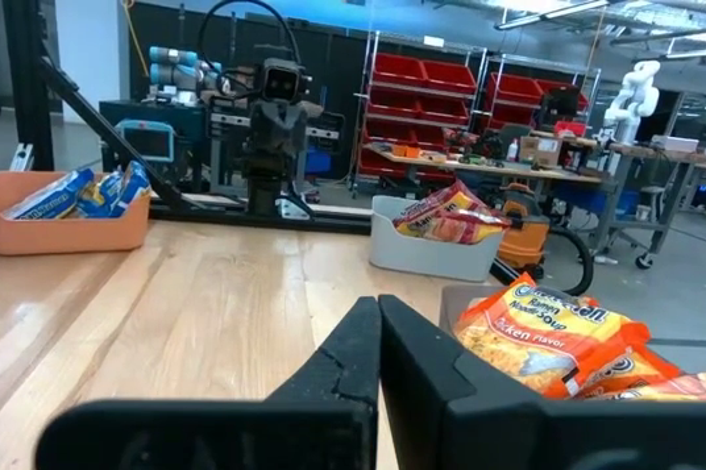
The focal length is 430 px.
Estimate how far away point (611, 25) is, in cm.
496.9
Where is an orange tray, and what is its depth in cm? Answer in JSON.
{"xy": [1, 188], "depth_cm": 56.7}
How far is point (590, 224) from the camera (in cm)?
387.1
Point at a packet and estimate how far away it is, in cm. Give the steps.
Pixel: (555, 341)
Edges: (471, 307), (610, 366)
Apparent span = sqrt((610 - 471)^2 + (366 - 307)^2) = 151 px
True span ≈ 11.5 cm
Distance from the camera = focal length * true span / apparent span = 430 * 11.5 / 151 = 32.7 cm
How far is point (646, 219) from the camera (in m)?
3.460
